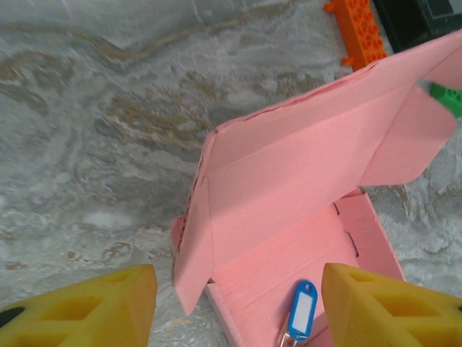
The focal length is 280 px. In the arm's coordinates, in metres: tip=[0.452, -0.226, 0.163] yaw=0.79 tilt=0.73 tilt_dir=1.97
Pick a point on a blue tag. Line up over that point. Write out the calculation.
Blue tag: at (305, 298)
Spot straight below the gripper: (180, 255)
Offset right in the picture ≈ 0.109 m
Offset up in the picture ≈ -0.038 m
Picture right, in the arm's axes = (cos(yaw), sin(yaw)) = (cos(0.79), sin(0.79)) = (0.704, 0.710)
Picture up, in the arm's axes = (-sin(yaw), cos(yaw)) = (-0.710, 0.704)
Move = offset right · picture right + offset up · picture up = 0.109 · (0.704, 0.710) + (-0.038) · (-0.710, 0.704) = (0.104, 0.051) m
Goal = tip + move = (0.452, -0.226) + (0.104, 0.051) = (0.556, -0.175) m
Length of the move = √(0.104² + 0.051²) = 0.116 m
Lined up before the move (within 0.02 m)? 0.116 ≥ 0.02, so no
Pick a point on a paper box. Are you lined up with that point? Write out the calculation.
Paper box: at (278, 210)
Spot straight below the gripper: (180, 255)
Offset right in the picture ≈ 0.053 m
Offset up in the picture ≈ 0.032 m
Picture right, in the arm's axes = (cos(yaw), sin(yaw)) = (cos(0.79), sin(0.79)) = (0.704, 0.710)
Picture up, in the arm's axes = (-sin(yaw), cos(yaw)) = (-0.710, 0.704)
Move = offset right · picture right + offset up · picture up = 0.053 · (0.704, 0.710) + 0.032 · (-0.710, 0.704) = (0.015, 0.060) m
Goal = tip + move = (0.452, -0.226) + (0.015, 0.060) = (0.467, -0.166) m
Length of the move = √(0.015² + 0.060²) = 0.062 m
Lined up (within 0.02 m)? 0.062 ≥ 0.02, so no
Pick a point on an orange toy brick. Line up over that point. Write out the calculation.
Orange toy brick: at (358, 27)
Spot straight below the gripper: (180, 255)
Offset right in the picture ≈ 0.175 m
Offset up in the picture ≈ 0.234 m
Picture right, in the arm's axes = (cos(yaw), sin(yaw)) = (cos(0.79), sin(0.79)) = (0.704, 0.710)
Picture up, in the arm's axes = (-sin(yaw), cos(yaw)) = (-0.710, 0.704)
Move = offset right · picture right + offset up · picture up = 0.175 · (0.704, 0.710) + 0.234 · (-0.710, 0.704) = (-0.043, 0.289) m
Goal = tip + move = (0.452, -0.226) + (-0.043, 0.289) = (0.409, 0.063) m
Length of the move = √((-0.043)² + 0.289²) = 0.292 m
Lined up before the move (within 0.02 m)? 0.292 ≥ 0.02, so no
